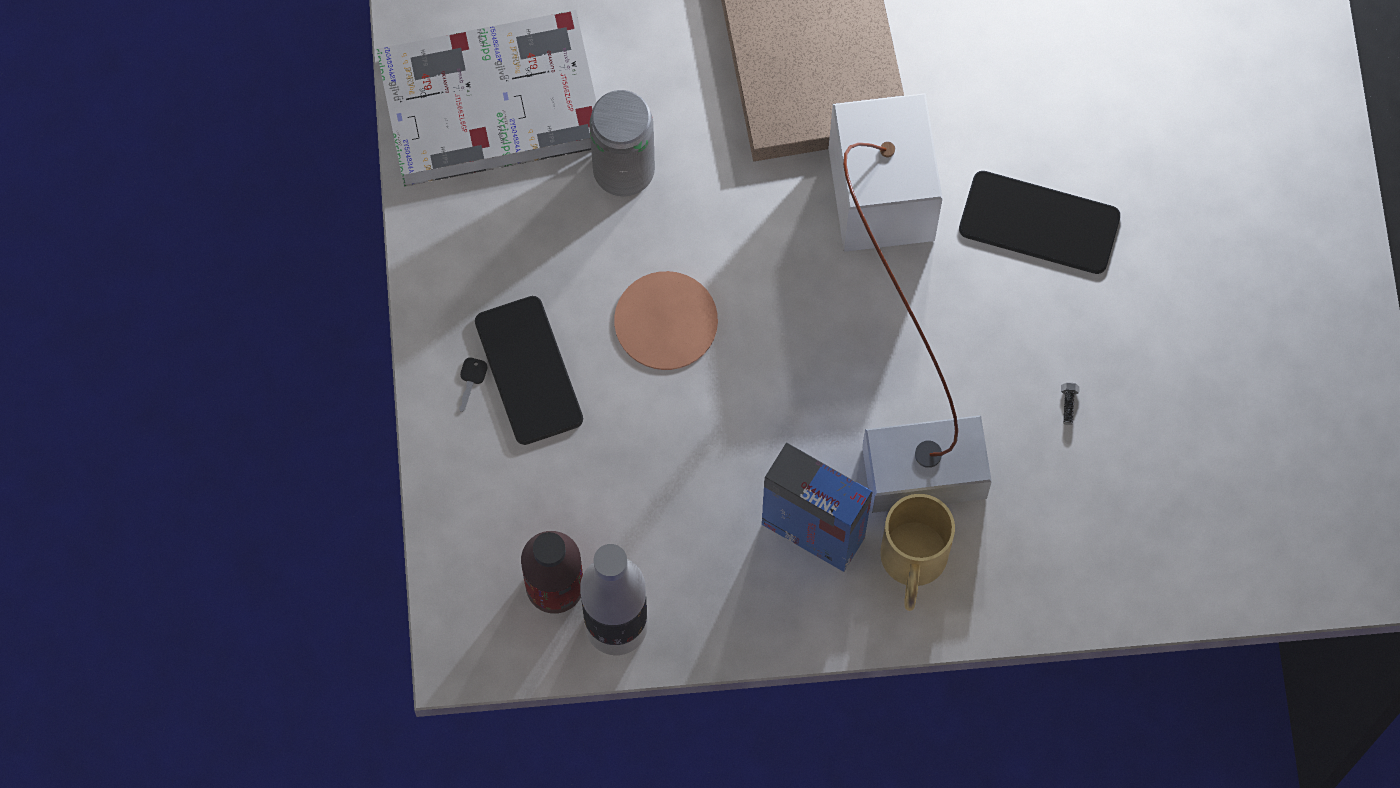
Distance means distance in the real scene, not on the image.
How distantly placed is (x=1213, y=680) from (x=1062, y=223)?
3.054 ft

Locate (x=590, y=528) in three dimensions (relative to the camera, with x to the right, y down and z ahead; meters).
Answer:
(-0.106, 0.130, 3.272)

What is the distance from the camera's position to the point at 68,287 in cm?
425.2

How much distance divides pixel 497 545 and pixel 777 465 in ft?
1.02

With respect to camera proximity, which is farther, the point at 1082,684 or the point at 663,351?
the point at 1082,684

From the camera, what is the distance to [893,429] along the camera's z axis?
3.24 meters

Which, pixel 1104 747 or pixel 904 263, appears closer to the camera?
pixel 904 263

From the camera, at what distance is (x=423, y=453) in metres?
3.30

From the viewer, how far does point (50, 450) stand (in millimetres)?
4185

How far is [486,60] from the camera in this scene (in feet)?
11.13

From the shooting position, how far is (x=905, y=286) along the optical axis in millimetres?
3350

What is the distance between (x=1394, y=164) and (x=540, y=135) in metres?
0.84

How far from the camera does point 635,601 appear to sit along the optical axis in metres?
3.10

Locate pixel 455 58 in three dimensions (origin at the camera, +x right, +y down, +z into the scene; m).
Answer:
(-0.245, -0.336, 3.394)

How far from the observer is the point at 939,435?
3.24 meters

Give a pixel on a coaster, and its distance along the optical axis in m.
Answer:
(666,320), 3.335 m

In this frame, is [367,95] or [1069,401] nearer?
[1069,401]

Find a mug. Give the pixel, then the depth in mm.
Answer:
[917, 542], 3263 mm

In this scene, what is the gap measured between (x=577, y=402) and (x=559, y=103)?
1.009 ft
